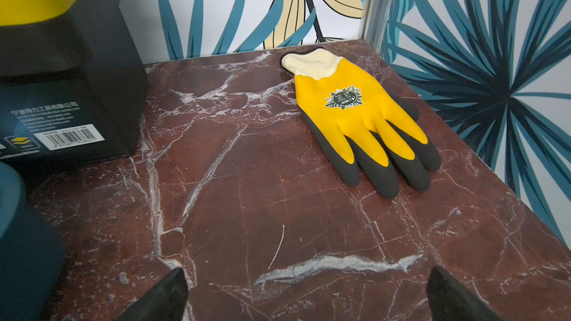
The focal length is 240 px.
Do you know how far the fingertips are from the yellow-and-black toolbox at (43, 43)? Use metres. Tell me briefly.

It's 0.201 metres.

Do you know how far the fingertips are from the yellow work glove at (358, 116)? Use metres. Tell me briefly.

It's 0.194 metres.

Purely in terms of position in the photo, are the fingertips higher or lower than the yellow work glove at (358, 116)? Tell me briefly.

The fingertips are lower in the photo.

